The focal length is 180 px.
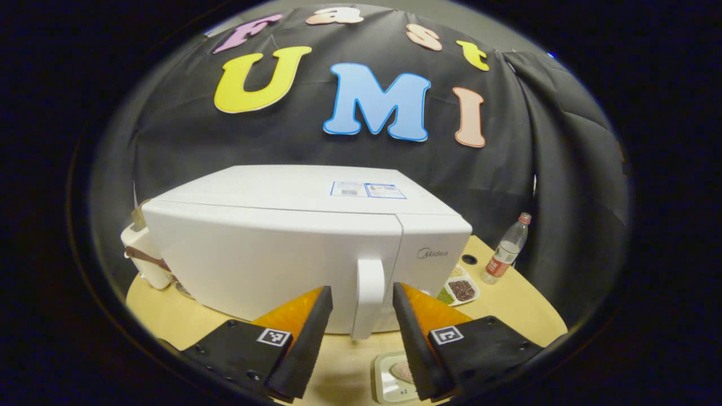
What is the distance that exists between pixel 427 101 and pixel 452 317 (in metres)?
0.693

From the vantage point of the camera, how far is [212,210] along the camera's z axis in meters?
0.135

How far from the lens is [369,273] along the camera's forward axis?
5.36 inches

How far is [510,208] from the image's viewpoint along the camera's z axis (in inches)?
27.45

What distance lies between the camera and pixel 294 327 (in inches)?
2.93

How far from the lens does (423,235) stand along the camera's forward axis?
0.145 m

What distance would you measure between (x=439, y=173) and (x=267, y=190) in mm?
603

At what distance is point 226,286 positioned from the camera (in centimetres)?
16.5

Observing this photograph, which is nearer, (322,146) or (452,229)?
(452,229)

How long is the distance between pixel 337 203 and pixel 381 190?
0.074 m

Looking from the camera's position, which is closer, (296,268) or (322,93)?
(296,268)

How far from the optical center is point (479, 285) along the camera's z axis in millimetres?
363

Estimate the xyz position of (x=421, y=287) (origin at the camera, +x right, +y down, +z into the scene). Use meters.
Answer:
(0.070, 0.106, 0.180)

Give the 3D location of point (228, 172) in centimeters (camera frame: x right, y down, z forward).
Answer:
(-27.7, -8.2, 29.9)

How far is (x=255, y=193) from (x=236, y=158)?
0.411 meters

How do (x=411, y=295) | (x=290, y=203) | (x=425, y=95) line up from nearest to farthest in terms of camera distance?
1. (x=411, y=295)
2. (x=290, y=203)
3. (x=425, y=95)

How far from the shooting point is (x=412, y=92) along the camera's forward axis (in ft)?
1.616

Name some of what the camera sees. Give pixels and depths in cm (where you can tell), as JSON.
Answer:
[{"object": "handle", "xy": [369, 296], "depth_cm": 12.8}, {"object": "small tray", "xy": [384, 379]}]
